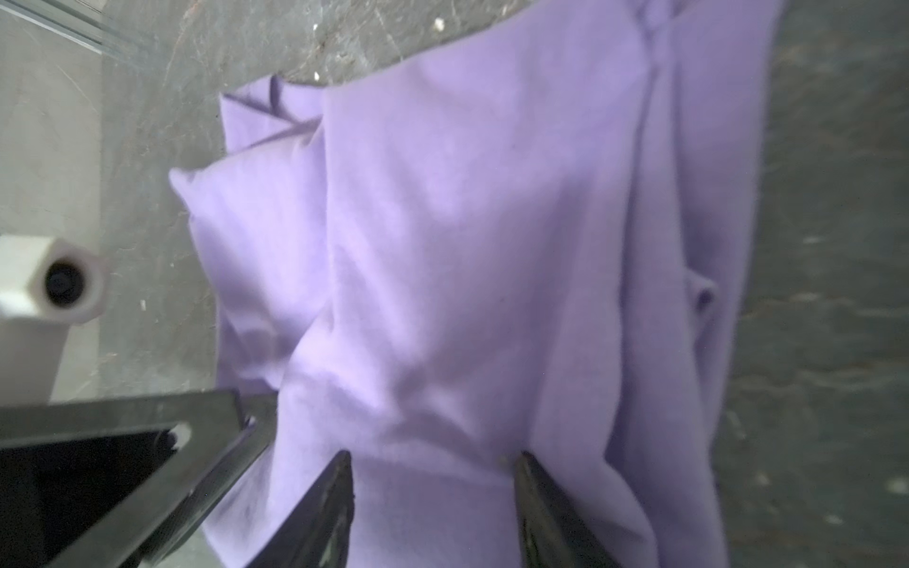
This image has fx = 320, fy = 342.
Please give the horizontal and the vertical move that line up the jaws with the thin lavender t-shirt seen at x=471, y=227. In centimeters, please. No need to be exact. Digits only. Use signs: + is right and up.
(1, 6)

How far ahead, along the approach direction, is the thin lavender t-shirt from the gripper fingers (centimeters)? No need to be exact. Digits only.
4

